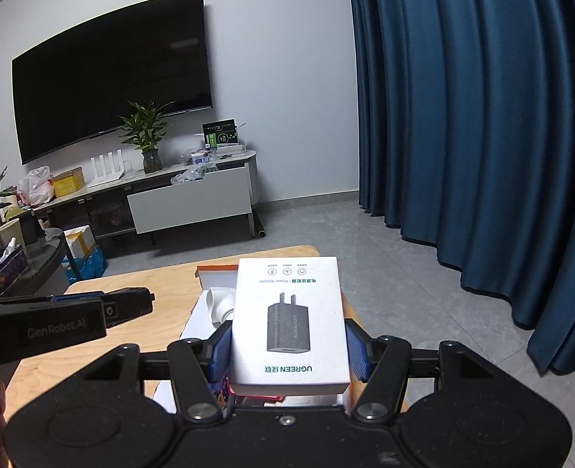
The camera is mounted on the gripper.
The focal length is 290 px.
### depth check: the spot at pixel (347, 354) beyond the spot at pixel (526, 369)?
[A] No
[B] Yes
[A] No

### Is the spot at pixel (104, 55) less than 0.57 m from the camera?
[A] Yes
[B] No
[B] No

### The spot at pixel (372, 94) — depth?
[A] 1.39 m
[B] 0.33 m
[C] 0.53 m
[D] 0.86 m
[A] 1.39 m

### How distant is the spot at pixel (322, 238) from the spot at pixel (372, 94)?
[A] 0.83 m
[B] 0.53 m
[A] 0.83 m

### camera to the spot at pixel (322, 238) distance pls
[A] 2.88 m
[B] 1.48 m
[B] 1.48 m

### If I'm looking through this camera, how far away is the spot at pixel (312, 151)?
[A] 0.21 m
[B] 0.42 m
[C] 1.75 m
[D] 0.86 m
[C] 1.75 m

